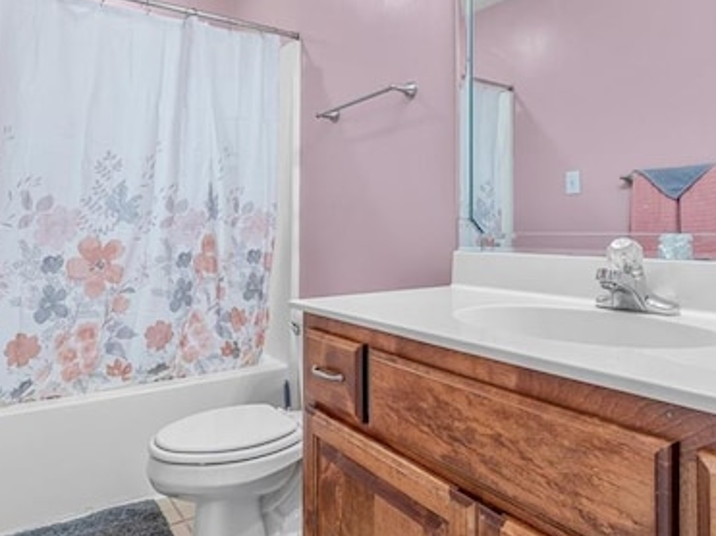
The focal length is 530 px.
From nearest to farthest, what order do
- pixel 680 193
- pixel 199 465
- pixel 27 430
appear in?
pixel 680 193 < pixel 199 465 < pixel 27 430

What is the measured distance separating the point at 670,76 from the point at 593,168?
0.79 feet

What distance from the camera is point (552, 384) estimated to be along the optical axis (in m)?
0.68

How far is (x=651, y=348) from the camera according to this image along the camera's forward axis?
3.17 feet

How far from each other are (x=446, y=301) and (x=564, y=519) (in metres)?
0.59

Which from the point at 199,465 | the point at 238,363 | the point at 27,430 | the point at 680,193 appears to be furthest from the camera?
the point at 238,363

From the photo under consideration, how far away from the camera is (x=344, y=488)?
1049 millimetres

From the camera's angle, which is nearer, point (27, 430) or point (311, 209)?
point (27, 430)

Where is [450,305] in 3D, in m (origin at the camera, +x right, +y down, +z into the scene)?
(0.20, 0.08, 1.15)

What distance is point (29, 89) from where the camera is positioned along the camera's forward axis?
1.68 metres

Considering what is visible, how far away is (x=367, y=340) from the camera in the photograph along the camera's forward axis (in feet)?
3.24

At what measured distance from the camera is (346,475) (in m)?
1.04

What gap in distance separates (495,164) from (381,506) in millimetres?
902

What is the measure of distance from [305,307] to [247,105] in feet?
4.13

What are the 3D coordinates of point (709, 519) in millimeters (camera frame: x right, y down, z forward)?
(334, 238, 538)

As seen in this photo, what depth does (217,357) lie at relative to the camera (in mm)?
2138

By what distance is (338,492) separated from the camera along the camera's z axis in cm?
106

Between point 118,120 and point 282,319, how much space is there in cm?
104

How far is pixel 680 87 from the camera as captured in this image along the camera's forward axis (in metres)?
1.07

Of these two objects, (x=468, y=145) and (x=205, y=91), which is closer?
(x=468, y=145)

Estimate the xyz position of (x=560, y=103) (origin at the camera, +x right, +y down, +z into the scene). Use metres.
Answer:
(0.49, -0.41, 1.29)

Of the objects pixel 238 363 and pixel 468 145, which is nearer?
pixel 468 145

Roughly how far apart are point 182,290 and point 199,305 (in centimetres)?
10
